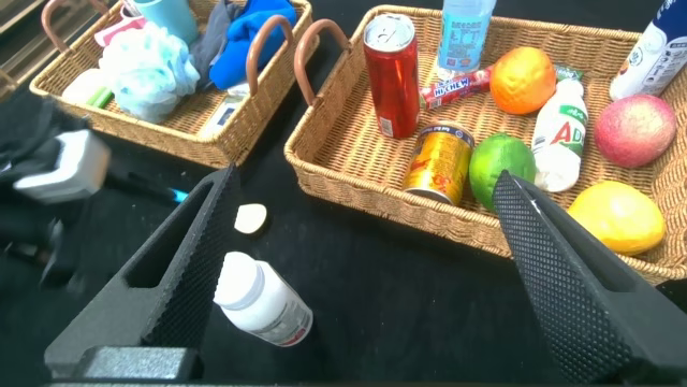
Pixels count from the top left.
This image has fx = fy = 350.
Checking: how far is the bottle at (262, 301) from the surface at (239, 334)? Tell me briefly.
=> It's about 5.6 inches.
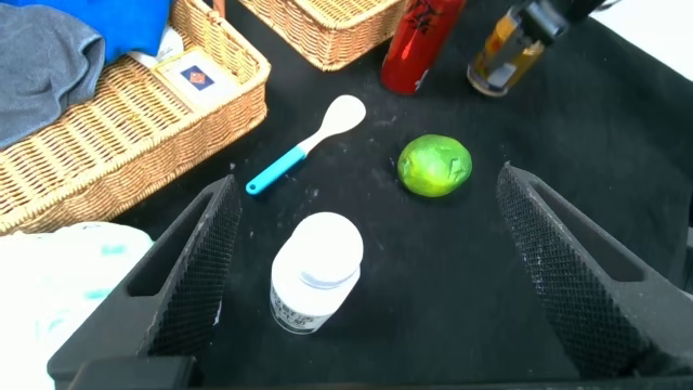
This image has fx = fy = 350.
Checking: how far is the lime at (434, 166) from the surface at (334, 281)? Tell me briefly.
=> It's about 8.1 inches.
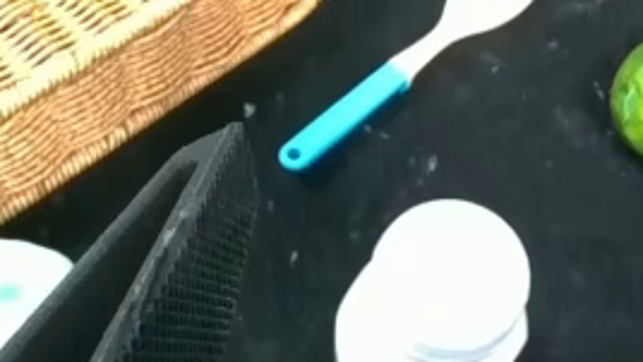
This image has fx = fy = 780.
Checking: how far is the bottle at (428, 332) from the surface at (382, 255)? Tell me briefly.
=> It's about 0.9 inches.
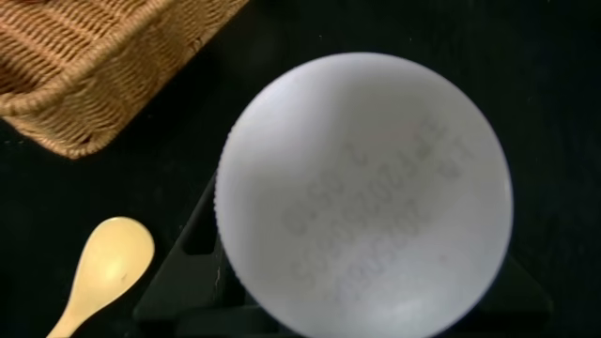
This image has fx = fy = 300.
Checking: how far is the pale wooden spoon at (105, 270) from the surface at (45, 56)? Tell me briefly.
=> It's about 6.6 inches.
